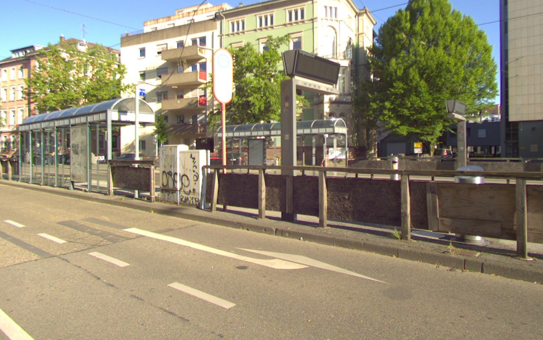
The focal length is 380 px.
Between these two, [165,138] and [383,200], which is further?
[165,138]

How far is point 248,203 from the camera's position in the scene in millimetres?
7717

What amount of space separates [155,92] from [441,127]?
3119cm

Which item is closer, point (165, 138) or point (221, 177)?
point (221, 177)

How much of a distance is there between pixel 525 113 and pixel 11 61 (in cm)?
6861

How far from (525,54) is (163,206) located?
3600 cm

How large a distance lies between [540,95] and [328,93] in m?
32.9

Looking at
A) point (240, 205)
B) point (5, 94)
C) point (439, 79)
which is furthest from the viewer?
point (5, 94)

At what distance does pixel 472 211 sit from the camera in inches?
199

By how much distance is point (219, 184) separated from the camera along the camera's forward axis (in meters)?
8.32

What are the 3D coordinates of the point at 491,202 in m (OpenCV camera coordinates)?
(2.81, 0.40, 4.93)

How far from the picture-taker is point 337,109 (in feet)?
113

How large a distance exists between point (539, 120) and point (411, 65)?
42.6 feet

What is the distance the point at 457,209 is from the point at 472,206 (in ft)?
0.62

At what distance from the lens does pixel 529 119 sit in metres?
33.1

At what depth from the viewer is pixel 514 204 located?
4.80 metres

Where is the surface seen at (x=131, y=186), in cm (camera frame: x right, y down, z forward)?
(-394, 46, 1053)

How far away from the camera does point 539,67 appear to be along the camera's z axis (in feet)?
107

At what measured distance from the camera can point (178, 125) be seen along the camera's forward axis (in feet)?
141

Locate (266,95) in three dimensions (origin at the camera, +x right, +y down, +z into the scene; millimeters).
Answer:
(-432, -5783, 29658)

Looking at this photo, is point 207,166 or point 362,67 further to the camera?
point 362,67

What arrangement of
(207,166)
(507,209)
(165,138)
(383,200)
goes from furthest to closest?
(165,138) > (207,166) > (383,200) > (507,209)

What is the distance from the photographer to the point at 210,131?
40776 millimetres
